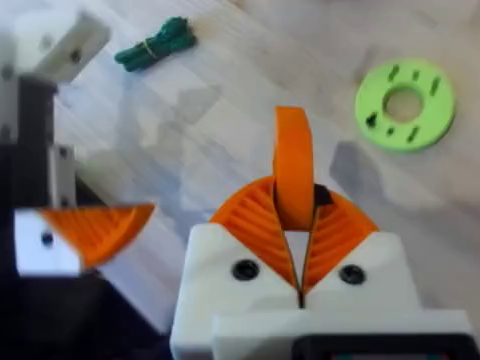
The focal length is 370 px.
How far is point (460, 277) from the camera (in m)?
0.33
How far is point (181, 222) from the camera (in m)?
0.42
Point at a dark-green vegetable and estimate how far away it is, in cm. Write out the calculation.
Position in the image: (154, 45)
Edge pixels: (118, 63), (191, 27)
Size in pixels = sqrt((191 - 118)^2 + (63 - 27)^2) = 81 px
Actual size: about 9.6 cm
Distance = focal length * actual size / size in pixels = 370 * 9.6 / 81 = 43.9 cm
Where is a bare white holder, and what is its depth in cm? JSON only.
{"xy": [59, 45], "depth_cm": 25.8}
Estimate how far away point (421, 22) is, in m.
0.36
